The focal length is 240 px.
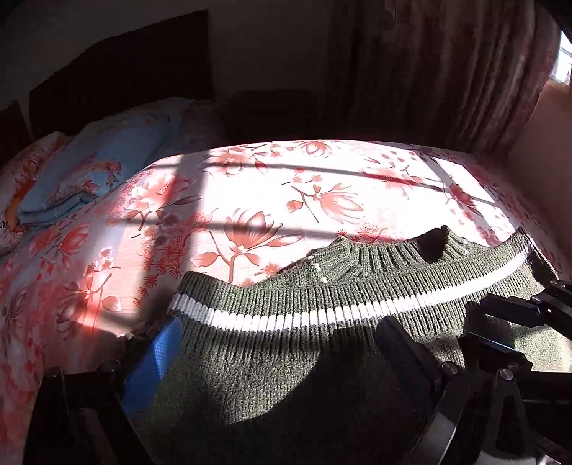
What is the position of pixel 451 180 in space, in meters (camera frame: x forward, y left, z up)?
(0.296, -0.260, 0.086)

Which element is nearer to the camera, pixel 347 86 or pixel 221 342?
pixel 221 342

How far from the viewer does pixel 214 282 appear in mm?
143

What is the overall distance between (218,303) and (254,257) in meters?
0.065

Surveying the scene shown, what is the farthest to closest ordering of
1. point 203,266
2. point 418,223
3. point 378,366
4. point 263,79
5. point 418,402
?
point 263,79 → point 418,223 → point 203,266 → point 378,366 → point 418,402

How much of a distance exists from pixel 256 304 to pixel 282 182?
6.32 inches

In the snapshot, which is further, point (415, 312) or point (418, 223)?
point (418, 223)

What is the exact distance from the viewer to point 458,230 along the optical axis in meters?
0.221

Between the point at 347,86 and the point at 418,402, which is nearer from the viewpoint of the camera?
the point at 418,402

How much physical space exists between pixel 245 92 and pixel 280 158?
51.10 inches

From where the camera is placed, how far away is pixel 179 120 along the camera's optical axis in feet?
2.937

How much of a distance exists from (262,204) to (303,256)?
7.4 centimetres

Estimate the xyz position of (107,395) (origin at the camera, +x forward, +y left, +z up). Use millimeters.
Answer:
(42, 53, -48)

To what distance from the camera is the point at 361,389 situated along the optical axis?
0.338 ft

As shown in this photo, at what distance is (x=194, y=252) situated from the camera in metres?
0.196

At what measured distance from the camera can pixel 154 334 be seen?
8.2 cm

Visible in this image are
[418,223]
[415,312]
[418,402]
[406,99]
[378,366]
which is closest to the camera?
[418,402]

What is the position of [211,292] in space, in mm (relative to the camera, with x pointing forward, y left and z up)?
(138, 47, -37)

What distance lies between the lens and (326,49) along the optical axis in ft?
3.670

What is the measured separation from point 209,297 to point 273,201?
132 mm

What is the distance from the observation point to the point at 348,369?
0.112 metres

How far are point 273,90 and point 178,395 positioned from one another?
5.194 feet

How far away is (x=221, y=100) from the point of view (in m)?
1.261
